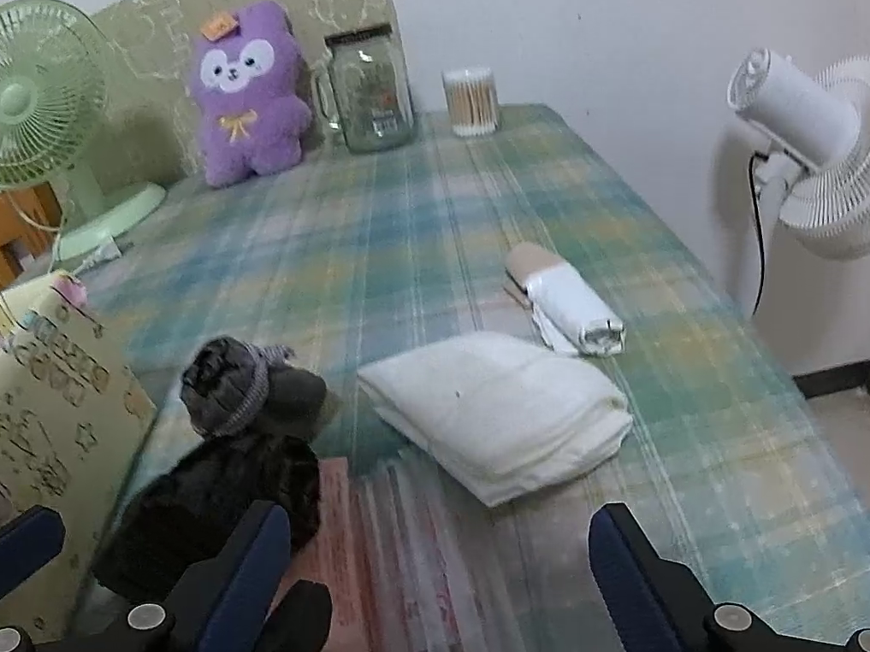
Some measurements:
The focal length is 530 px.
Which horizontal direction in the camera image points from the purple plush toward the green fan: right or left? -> Left.
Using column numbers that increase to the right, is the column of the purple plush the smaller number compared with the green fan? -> No.
